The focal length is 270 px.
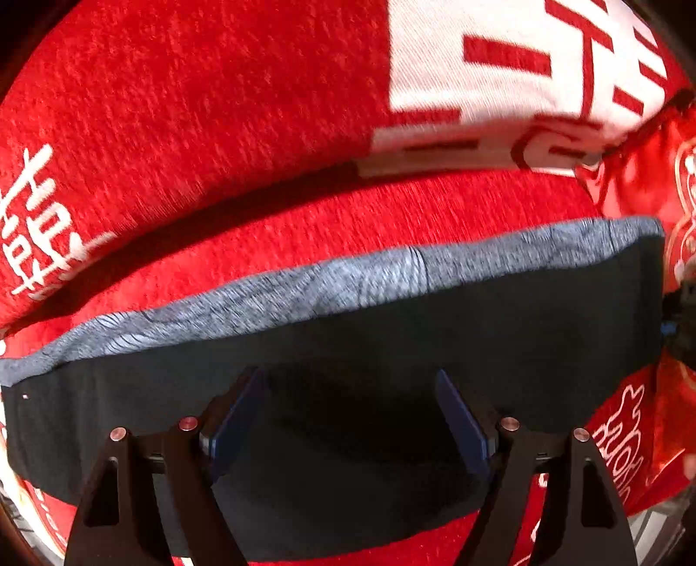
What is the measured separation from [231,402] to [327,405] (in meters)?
0.056

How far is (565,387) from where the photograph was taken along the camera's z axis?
127mm

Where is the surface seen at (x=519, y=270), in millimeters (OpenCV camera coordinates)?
(109, -17, 149)

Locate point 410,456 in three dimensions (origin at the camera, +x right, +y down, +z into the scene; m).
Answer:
(0.031, 0.084, 0.120)

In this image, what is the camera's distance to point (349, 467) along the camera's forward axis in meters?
0.118

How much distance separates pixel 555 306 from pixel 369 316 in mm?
128

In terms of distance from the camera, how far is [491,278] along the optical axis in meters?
0.147

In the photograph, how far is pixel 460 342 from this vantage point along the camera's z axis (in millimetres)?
136

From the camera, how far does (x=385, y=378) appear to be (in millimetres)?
132

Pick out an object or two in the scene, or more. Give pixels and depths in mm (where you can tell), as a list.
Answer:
- red sofa seat (305,227)
- pants (392,331): 138 mm

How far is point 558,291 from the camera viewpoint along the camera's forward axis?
145mm

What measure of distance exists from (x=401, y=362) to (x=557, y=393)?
0.111 metres

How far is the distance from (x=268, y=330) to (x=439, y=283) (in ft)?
0.315

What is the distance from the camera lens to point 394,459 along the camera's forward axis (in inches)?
4.71

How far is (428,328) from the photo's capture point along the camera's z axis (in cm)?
13.9
